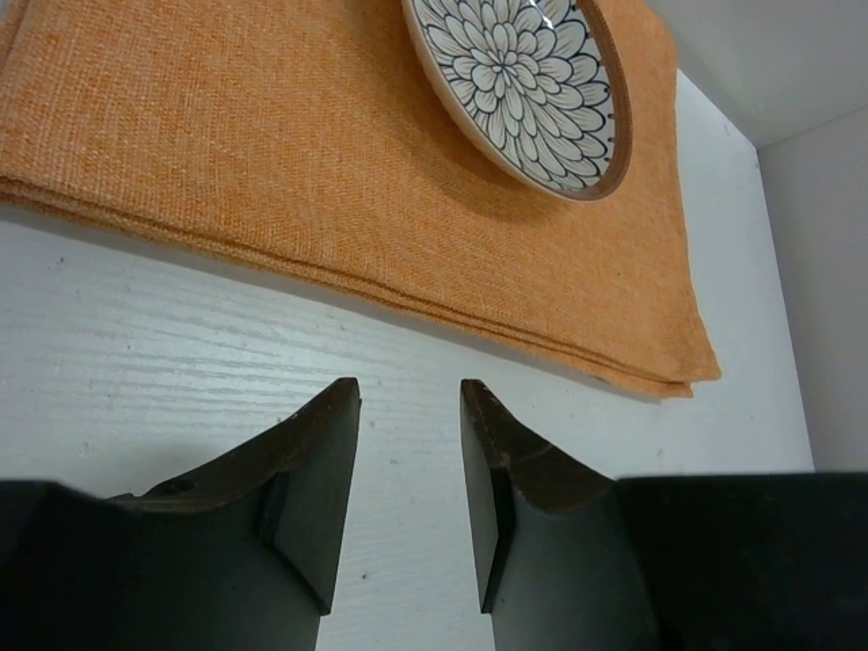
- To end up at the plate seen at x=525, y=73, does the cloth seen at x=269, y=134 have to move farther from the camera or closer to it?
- Farther
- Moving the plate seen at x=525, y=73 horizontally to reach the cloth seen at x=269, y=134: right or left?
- Left
